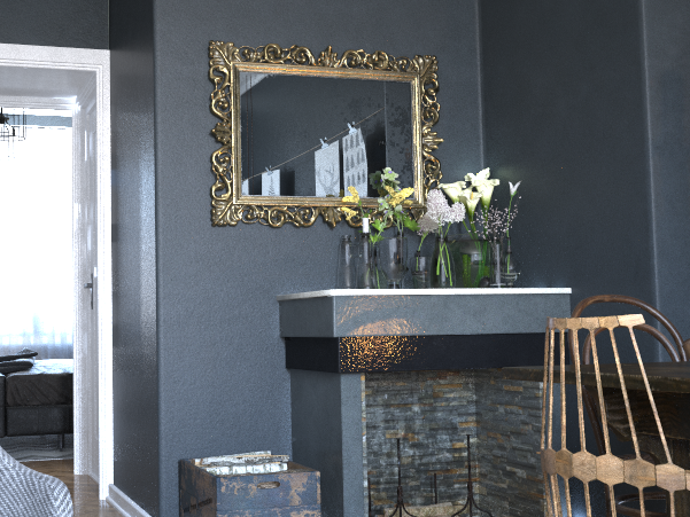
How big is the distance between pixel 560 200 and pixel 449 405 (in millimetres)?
1010

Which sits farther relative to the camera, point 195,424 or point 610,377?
point 195,424

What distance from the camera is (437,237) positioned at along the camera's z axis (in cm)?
420

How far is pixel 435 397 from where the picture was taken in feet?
14.5

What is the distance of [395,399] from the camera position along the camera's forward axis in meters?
4.35

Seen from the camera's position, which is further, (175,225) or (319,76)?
(319,76)

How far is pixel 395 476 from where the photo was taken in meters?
4.32

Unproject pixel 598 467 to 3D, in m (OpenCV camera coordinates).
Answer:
(0.51, 0.42, 2.10)

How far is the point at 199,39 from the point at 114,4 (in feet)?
3.49

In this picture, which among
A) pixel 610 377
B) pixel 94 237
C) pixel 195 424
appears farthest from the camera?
pixel 94 237

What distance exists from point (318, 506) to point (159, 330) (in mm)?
969

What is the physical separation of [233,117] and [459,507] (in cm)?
181

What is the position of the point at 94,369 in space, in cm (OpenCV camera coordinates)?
(-143, 64, 573)

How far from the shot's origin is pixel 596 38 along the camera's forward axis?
3893 mm

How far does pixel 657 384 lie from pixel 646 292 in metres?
1.56

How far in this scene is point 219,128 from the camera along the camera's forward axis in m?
4.14

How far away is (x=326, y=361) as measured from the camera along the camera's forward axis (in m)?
3.79

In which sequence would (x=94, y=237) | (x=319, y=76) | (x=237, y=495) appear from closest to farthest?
(x=237, y=495), (x=319, y=76), (x=94, y=237)

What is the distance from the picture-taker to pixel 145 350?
425cm

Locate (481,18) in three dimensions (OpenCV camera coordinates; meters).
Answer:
(0.61, -1.08, 4.67)

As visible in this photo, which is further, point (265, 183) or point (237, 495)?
point (265, 183)

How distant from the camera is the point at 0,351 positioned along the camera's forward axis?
9.11 metres

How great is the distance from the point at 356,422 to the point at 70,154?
21.5 feet
